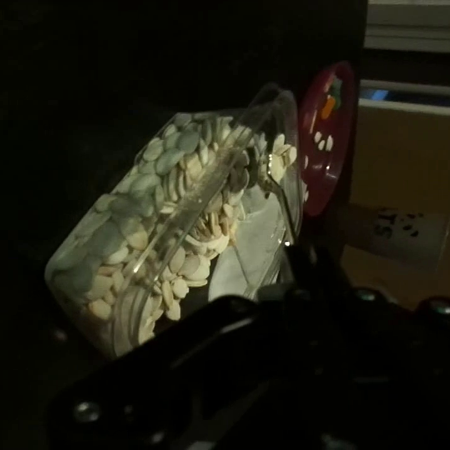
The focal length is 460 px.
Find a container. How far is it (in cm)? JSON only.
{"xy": [185, 208], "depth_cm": 24.4}
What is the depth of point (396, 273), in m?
0.888
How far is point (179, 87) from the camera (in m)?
0.274
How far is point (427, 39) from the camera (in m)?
2.263
